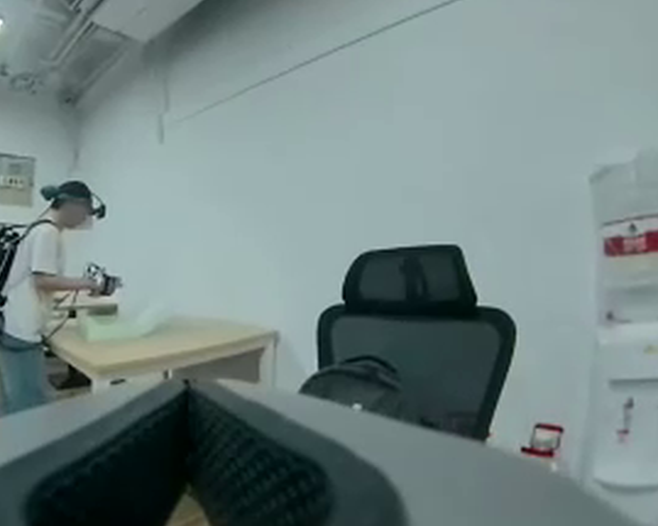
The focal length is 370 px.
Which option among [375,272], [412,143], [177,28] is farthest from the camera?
[177,28]

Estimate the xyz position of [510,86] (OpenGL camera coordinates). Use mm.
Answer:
(695, 599, -1296)

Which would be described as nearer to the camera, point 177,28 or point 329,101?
point 329,101

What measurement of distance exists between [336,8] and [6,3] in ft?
8.523

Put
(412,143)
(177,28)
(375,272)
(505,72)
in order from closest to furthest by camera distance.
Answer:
1. (375,272)
2. (505,72)
3. (412,143)
4. (177,28)

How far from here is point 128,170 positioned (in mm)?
2561

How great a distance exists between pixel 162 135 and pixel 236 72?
2.538ft

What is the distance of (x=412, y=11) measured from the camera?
143.6 cm

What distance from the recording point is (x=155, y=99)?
2.360 metres

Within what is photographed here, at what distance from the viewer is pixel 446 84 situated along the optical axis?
1.413m

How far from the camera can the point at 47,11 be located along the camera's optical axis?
1824 millimetres

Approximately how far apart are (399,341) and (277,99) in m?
1.388

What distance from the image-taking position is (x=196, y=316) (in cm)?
210.9

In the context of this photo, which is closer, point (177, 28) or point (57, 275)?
point (57, 275)

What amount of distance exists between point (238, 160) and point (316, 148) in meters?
0.506

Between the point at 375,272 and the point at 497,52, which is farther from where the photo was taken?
the point at 497,52

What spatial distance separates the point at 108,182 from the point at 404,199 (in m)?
2.488

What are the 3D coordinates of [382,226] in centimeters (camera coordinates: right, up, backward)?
(22.4, 14.7, -159.1)

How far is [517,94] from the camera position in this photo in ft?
4.232

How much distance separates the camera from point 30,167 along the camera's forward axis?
273.4 cm

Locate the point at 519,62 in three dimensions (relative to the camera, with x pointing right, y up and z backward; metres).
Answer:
(0.741, 0.681, -1.266)

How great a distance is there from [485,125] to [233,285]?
1422mm

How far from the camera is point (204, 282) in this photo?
6.974 feet
